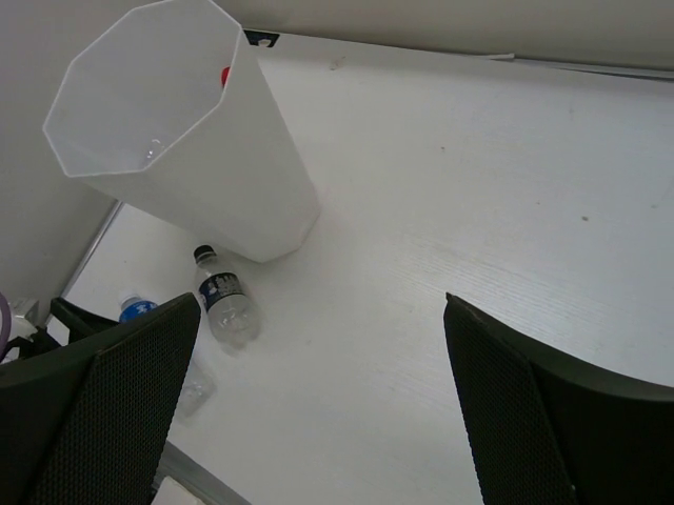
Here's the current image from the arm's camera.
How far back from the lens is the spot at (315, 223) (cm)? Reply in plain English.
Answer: It's about 60.8 centimeters away.
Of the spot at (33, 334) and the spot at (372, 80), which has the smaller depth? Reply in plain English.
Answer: The spot at (33, 334) is the nearer one.
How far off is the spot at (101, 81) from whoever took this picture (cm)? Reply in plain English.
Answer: 45.4 centimeters or so.
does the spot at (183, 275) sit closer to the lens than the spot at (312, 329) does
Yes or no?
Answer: no
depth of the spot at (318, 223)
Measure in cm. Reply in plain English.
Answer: Roughly 60.7 centimeters.
